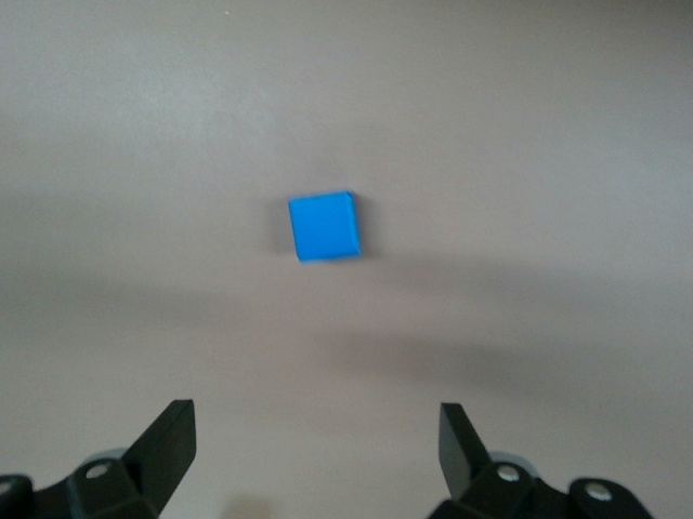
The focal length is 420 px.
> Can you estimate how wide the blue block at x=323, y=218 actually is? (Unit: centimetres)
4.8
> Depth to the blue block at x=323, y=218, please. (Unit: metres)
0.321
